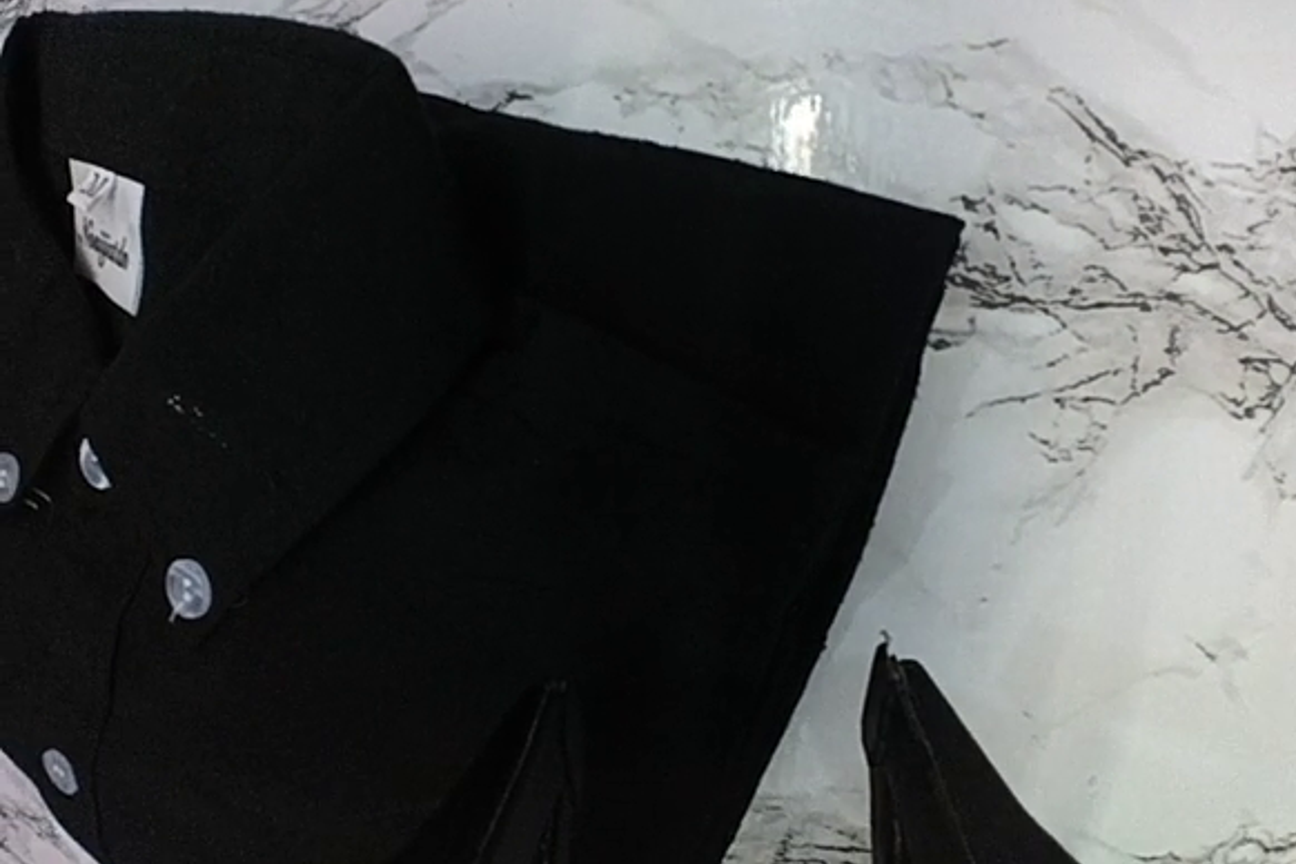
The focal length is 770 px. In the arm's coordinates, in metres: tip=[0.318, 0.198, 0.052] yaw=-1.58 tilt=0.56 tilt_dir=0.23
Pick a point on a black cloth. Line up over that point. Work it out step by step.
Black cloth: pixel (502, 408)
Going straight down, the gripper lands at: (727, 647)
Gap right in the image ≈ -0.039 m
Gap up in the image ≈ 0.042 m
Image right, in the arm's axes = (cos(yaw), sin(yaw)) = (cos(-1.58), sin(-1.58)) = (-0.009, -1.000)
Image up, in the arm's axes = (-sin(yaw), cos(yaw)) = (1.000, -0.009)
Move = gap right × image right + gap up × image up = -0.039 × (-0.009, -1.000) + 0.042 × (1.000, -0.009) = (0.042, 0.039) m
New position = tip + move = (0.318, 0.198) + (0.042, 0.039) = (0.360, 0.237) m
Length of the move = √(0.042² + 0.039²) = 0.057 m
Lined up already (within 0.02 m)? 0.057 ≥ 0.02, so no
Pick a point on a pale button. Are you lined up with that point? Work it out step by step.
Pale button: pixel (190, 591)
Going straight down, the gripper lands at: (727, 647)
Gap right in the image ≈ -0.105 m
Gap up in the image ≈ 0.004 m
Image right, in the arm's axes = (cos(yaw), sin(yaw)) = (cos(-1.58), sin(-1.58)) = (-0.009, -1.000)
Image up, in the arm's axes = (-sin(yaw), cos(yaw)) = (1.000, -0.009)
Move = gap right × image right + gap up × image up = -0.105 × (-0.009, -1.000) + 0.004 × (1.000, -0.009) = (0.005, 0.105) m
New position = tip + move = (0.318, 0.198) + (0.005, 0.105) = (0.323, 0.303) m
Length of the move = √(0.005² + 0.105²) = 0.105 m
Lined up (within 0.02 m)? 0.105 ≥ 0.02, so no
